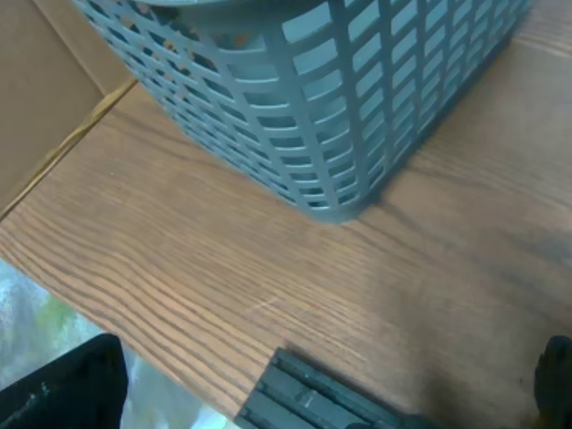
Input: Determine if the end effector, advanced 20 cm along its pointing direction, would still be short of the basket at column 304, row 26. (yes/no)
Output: no
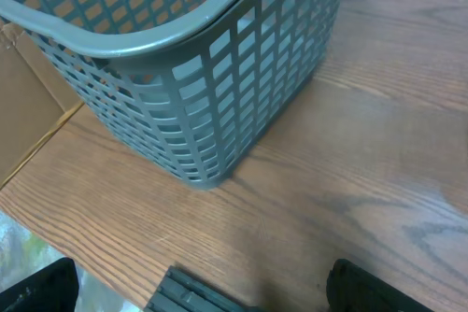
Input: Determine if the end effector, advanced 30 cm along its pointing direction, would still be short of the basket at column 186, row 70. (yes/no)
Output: no
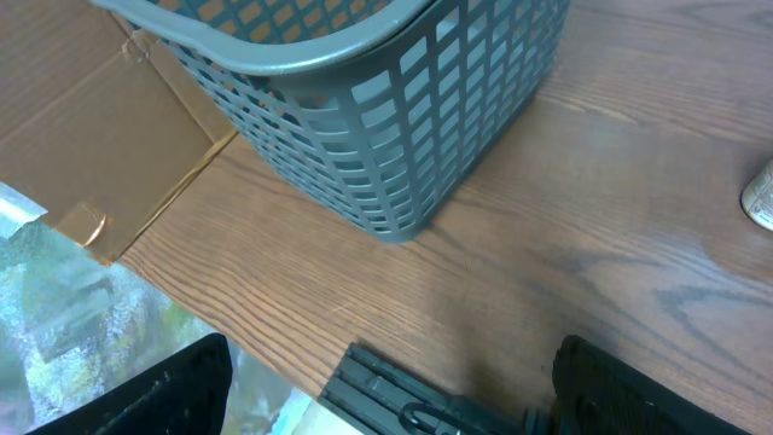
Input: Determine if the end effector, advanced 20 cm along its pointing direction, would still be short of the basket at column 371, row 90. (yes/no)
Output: no
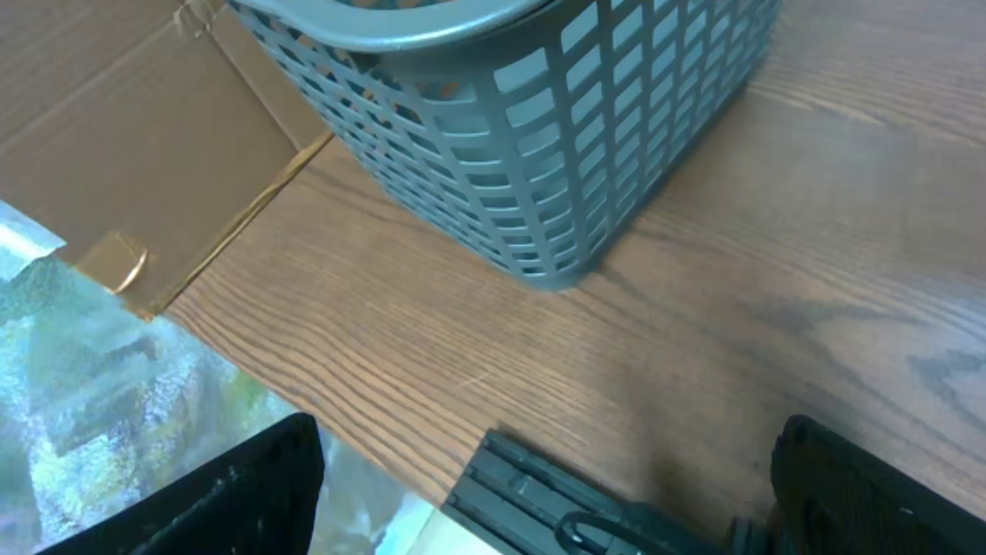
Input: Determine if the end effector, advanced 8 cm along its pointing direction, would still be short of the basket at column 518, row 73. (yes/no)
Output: yes
